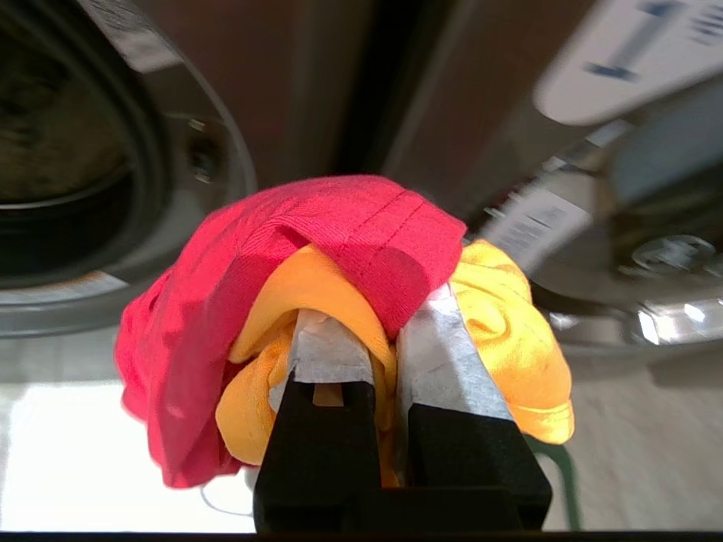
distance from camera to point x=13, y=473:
703 mm
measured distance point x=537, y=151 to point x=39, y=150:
616 mm
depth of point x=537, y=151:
298 mm
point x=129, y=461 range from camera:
749 mm
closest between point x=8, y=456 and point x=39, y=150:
point x=39, y=150
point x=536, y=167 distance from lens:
310 mm
